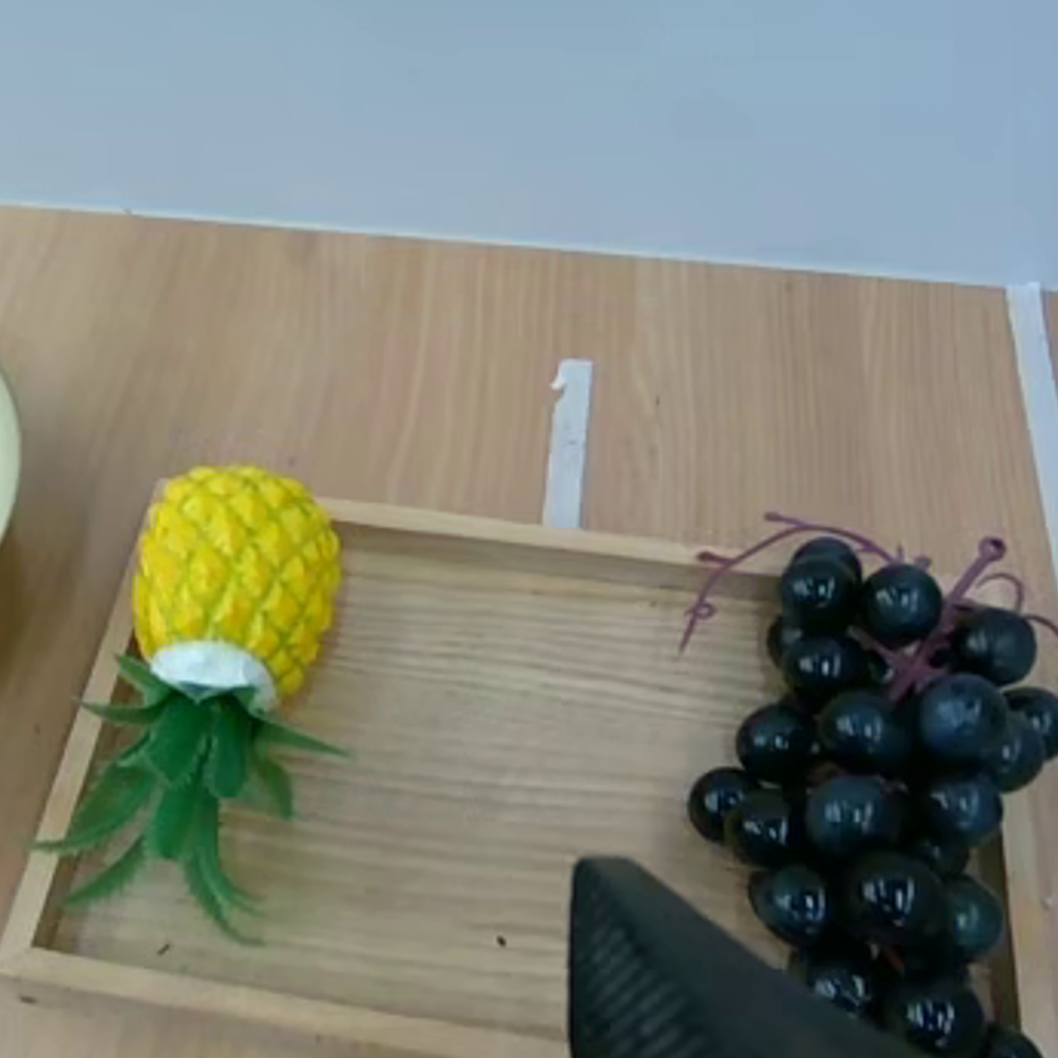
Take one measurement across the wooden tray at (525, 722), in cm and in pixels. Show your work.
Real size ≈ 15.8 cm
Opposite edges: (374, 1052), (467, 520)
Apparent size = √((467 − 374)² + (1052 − 520)²) = 540 px
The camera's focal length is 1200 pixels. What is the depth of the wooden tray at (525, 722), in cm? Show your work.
Depth = focal length × real size / apparent size = 1200 × 15.8 / 540 = 35.1 cm
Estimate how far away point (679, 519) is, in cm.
39.8
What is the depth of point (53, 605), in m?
0.391
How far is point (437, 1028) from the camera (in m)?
0.296
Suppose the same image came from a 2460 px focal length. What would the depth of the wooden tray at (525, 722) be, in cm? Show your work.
Depth = focal length × real size / apparent size = 2460 × 15.8 / 540 = 72.0 cm
